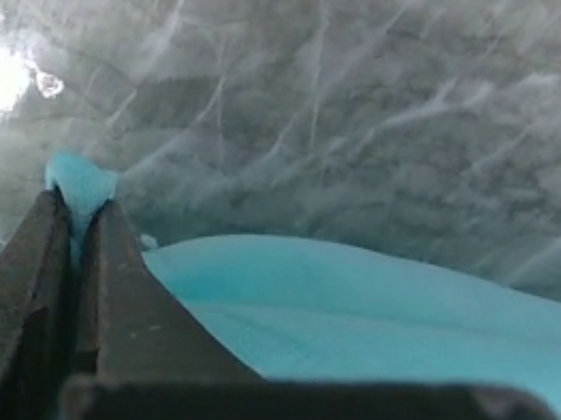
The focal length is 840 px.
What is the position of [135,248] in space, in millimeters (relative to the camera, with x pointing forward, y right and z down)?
(115, -20, 5)

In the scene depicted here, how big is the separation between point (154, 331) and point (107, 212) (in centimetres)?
4.7

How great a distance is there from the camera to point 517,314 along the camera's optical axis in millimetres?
237

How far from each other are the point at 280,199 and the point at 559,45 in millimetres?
76

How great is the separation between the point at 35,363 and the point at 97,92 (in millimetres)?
137

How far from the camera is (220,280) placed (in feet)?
0.70

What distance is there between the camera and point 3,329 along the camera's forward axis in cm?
8.4

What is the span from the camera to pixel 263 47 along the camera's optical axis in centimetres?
20.3

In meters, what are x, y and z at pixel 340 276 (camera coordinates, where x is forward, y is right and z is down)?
(0.223, 0.014, 0.016)

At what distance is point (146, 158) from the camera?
21.3 centimetres

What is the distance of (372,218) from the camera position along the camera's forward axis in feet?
0.74

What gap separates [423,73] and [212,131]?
53 millimetres

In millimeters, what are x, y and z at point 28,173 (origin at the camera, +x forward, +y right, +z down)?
(212, -65, -9)

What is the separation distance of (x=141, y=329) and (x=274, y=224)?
0.455 ft

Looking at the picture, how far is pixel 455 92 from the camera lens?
0.698 feet

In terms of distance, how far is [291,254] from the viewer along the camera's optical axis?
0.22 meters

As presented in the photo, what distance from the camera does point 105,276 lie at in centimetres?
10.2
